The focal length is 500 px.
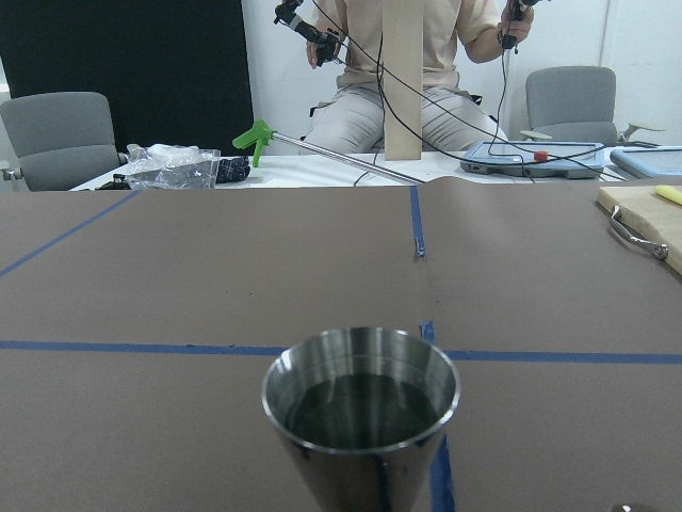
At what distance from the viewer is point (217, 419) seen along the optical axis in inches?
11.02

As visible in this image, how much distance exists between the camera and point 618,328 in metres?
0.343

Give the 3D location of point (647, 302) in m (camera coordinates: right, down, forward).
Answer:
(0.230, 0.033, 0.371)

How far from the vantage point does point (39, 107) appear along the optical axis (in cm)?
217.7

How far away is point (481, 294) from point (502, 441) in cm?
15.8

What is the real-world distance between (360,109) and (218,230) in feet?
3.533

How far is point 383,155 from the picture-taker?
1329mm

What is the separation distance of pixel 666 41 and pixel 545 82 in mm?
626

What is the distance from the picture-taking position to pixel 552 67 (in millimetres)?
2237

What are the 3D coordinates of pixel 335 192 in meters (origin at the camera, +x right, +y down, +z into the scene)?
(-0.009, -0.090, 0.675)

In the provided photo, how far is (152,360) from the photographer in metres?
0.337

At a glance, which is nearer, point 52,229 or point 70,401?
point 70,401

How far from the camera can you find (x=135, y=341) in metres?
0.359

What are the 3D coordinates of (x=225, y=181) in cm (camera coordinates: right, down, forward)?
(-26.6, -17.6, 113.3)

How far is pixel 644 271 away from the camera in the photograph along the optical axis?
0.417 metres

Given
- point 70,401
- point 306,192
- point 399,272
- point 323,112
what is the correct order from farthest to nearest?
1. point 323,112
2. point 306,192
3. point 399,272
4. point 70,401

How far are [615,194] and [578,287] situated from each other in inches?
8.53

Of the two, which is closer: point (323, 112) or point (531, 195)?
point (531, 195)

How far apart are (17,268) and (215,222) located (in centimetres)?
20.5

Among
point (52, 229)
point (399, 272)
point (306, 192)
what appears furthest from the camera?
point (306, 192)

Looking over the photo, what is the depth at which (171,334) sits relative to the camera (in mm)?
366

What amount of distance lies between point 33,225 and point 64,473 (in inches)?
18.15

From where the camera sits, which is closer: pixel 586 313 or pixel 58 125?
pixel 586 313
